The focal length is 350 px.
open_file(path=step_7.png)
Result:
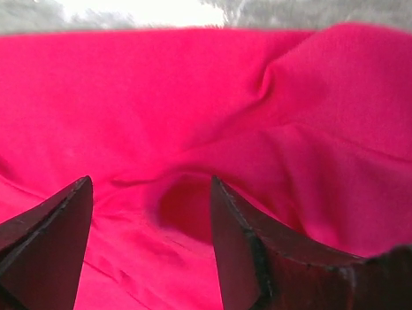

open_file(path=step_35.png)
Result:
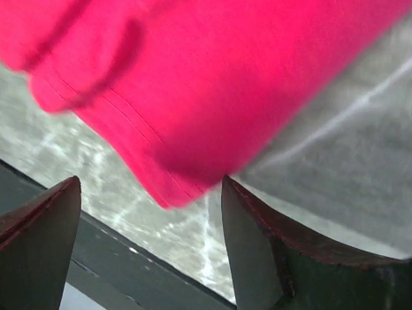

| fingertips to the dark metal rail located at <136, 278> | 0.138 m |
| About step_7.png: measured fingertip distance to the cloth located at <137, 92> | 0.067 m |
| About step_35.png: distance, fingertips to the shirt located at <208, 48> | 0.062 m |
